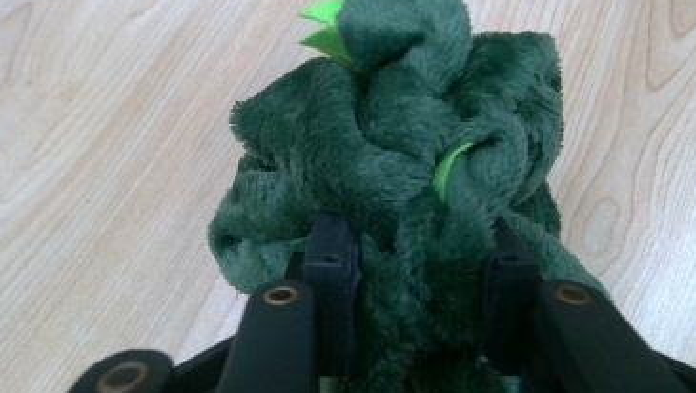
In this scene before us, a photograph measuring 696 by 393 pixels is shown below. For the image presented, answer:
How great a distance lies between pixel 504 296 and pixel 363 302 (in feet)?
0.085

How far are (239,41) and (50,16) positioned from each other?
0.094 metres

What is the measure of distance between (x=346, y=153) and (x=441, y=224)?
0.023 metres

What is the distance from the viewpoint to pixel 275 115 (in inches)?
4.07

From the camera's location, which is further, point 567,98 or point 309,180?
point 567,98

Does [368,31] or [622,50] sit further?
[622,50]

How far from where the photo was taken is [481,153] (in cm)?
8.2

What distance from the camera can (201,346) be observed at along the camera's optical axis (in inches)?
6.51

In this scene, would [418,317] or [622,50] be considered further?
[622,50]

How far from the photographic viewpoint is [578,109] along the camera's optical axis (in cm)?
17.4

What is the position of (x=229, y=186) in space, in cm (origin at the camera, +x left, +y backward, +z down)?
(5.0, -17.8, -0.4)

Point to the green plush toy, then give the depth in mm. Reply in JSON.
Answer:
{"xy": [403, 168], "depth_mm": 77}

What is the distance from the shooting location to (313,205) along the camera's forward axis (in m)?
0.092

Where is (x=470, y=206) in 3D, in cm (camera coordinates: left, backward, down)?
(-2.3, -7.8, 0.2)

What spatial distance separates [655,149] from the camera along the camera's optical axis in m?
0.167

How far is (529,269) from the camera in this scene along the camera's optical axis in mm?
72

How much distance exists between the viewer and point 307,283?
7.4 centimetres

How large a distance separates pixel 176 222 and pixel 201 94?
0.058m
